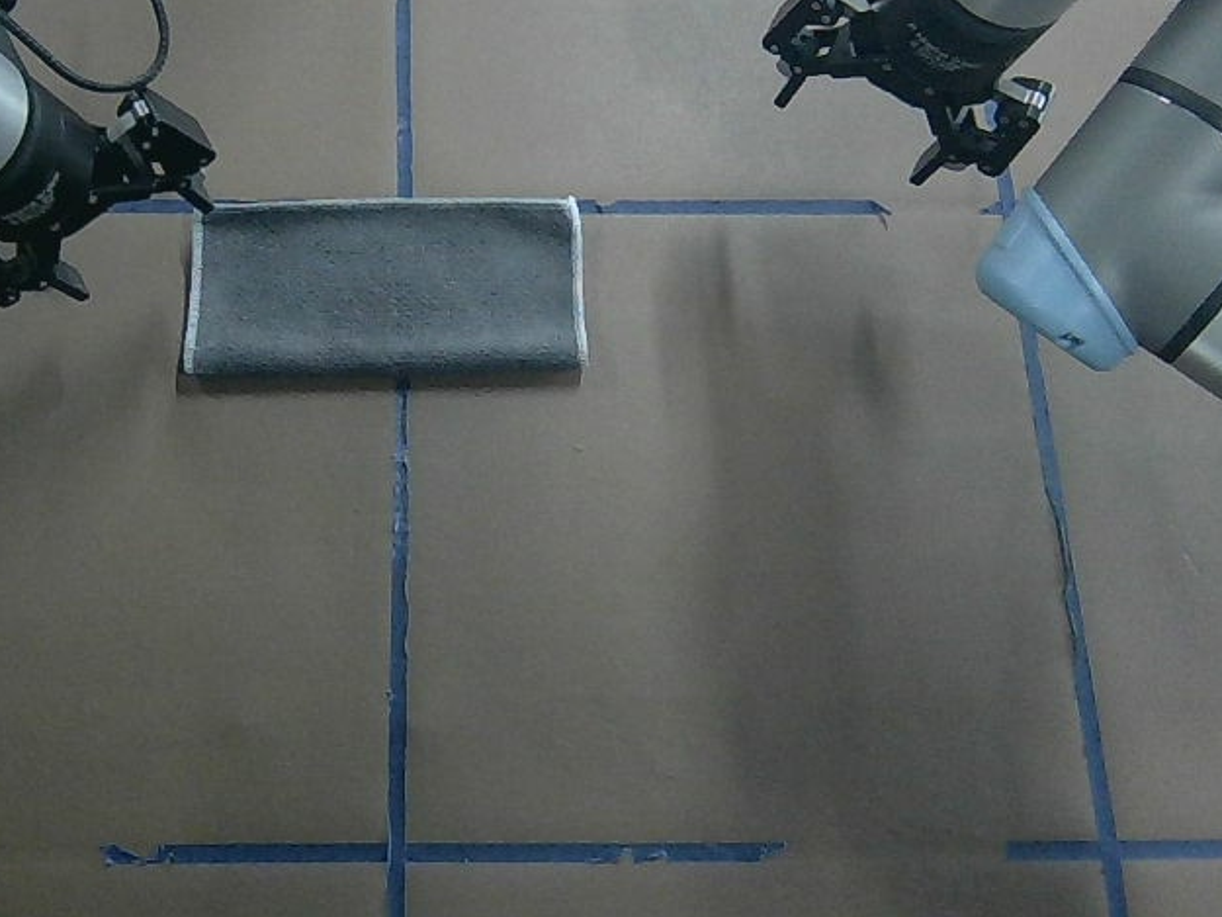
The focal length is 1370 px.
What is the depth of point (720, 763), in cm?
77.4
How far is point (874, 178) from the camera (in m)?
0.904
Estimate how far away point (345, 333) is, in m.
0.852
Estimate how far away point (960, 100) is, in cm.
73.3
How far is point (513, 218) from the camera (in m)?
0.888
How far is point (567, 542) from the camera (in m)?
0.820
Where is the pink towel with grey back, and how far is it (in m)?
(276, 284), 0.867 m
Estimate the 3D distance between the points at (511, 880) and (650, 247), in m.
0.398
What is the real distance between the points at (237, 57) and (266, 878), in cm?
52.9
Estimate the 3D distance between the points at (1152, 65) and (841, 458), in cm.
33.4
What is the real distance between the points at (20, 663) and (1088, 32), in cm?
81.5
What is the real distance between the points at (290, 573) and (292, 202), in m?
0.242
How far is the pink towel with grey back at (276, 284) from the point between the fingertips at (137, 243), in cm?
9.5
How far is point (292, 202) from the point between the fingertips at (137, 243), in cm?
11.6
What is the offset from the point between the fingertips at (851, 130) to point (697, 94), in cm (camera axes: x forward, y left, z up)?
11.2, 7.1, 4.4
